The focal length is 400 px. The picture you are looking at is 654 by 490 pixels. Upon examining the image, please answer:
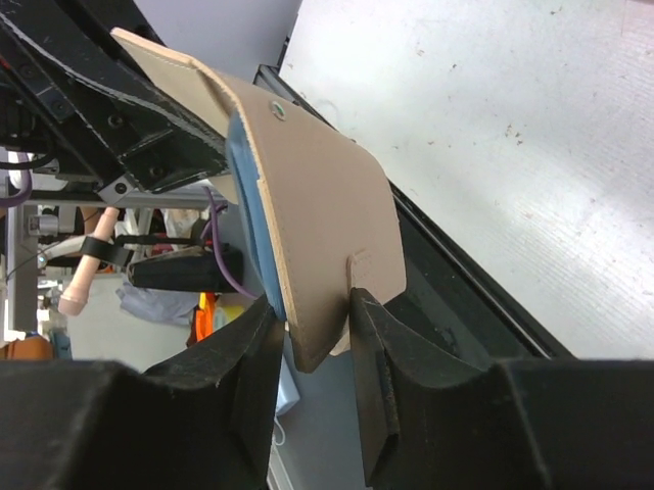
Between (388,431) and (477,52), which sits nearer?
(388,431)

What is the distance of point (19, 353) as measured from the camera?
2.10 metres

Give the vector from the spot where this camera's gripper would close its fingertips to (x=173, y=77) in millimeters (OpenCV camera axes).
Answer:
(-54, -81, 0)

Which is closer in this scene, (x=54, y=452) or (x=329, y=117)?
(x=54, y=452)

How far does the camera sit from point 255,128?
0.12 meters

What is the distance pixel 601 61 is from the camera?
1.016ft

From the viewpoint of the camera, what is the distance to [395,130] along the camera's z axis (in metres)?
0.48

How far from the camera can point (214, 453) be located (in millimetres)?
60

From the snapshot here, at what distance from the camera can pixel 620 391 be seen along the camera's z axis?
0.03 meters

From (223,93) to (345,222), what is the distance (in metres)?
0.07

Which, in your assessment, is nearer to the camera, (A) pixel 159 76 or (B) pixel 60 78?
(A) pixel 159 76

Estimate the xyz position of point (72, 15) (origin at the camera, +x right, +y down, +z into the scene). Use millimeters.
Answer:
(-112, -101, 176)

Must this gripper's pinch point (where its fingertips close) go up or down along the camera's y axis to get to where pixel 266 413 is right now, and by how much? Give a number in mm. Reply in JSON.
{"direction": "down", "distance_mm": 24}

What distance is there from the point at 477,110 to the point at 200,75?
0.33 metres

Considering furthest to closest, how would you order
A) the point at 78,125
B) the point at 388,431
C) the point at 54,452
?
the point at 78,125 > the point at 388,431 > the point at 54,452

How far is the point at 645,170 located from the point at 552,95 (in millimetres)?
97

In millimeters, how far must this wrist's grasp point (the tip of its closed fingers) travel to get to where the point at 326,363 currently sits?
478

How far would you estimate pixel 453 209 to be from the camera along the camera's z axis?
42.0 centimetres

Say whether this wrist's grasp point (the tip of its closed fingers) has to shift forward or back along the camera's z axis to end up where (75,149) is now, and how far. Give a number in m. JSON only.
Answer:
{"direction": "forward", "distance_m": 0.055}

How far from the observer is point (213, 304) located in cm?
86.5

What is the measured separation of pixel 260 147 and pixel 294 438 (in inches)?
25.84

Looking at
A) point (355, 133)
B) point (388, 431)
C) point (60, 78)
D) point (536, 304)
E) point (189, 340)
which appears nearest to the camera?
point (388, 431)

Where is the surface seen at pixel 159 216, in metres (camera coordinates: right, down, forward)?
(-0.541, -0.087, 1.315)

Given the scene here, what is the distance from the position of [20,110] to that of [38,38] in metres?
0.09

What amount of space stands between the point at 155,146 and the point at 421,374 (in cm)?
17.9

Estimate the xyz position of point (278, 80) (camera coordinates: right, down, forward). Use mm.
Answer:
(-80, -283, 694)

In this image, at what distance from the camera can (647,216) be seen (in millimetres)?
289
